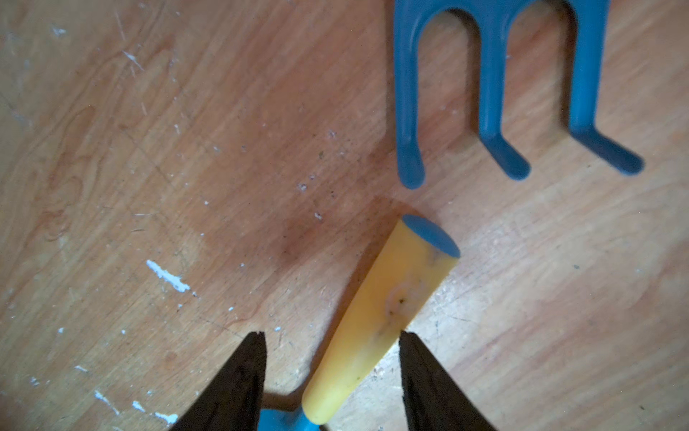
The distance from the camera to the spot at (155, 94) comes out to 12.0 centimetres.
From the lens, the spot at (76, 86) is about 12.6 centimetres away.
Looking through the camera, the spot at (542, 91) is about 9.5 centimetres away.
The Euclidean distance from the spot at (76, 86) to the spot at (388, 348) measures 19.6 centimetres.
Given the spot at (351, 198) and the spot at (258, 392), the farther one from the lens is the spot at (351, 198).
